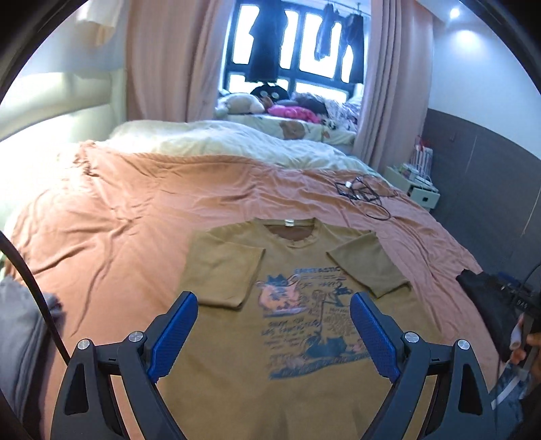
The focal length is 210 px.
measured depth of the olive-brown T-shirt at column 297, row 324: 33.5 cm
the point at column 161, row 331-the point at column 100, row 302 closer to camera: the point at column 161, row 331
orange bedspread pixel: column 135, row 202
